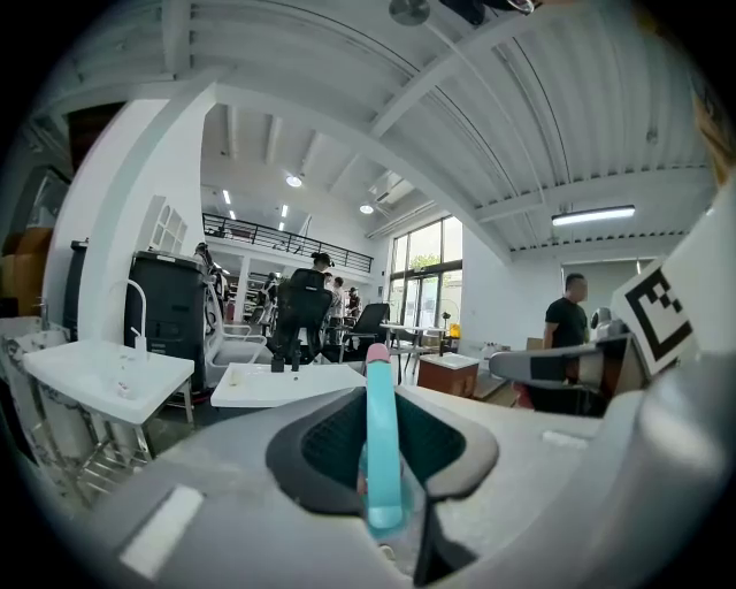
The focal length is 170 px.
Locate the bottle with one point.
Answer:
(380, 443)

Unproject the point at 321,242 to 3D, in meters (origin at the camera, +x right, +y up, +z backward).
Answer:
(-1.879, 2.072, -6.185)

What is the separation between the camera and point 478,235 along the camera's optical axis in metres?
2.47

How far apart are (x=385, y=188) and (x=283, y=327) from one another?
4.96m

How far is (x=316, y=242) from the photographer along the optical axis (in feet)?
20.03

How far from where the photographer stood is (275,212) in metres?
5.36

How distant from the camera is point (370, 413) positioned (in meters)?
0.08

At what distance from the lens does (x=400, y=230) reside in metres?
6.09

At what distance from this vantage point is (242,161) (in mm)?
4165

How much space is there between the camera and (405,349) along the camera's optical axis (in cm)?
209.8

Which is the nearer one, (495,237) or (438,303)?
(495,237)

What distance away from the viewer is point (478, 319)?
3700mm

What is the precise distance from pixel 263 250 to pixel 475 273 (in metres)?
6.51

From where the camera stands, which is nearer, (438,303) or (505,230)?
(505,230)

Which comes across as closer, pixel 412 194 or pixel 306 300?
pixel 306 300

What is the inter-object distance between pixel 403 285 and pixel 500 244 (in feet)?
11.84

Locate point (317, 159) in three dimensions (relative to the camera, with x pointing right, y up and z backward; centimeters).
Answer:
(-172.4, 444.1, -458.0)

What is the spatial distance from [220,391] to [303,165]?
22.263 ft
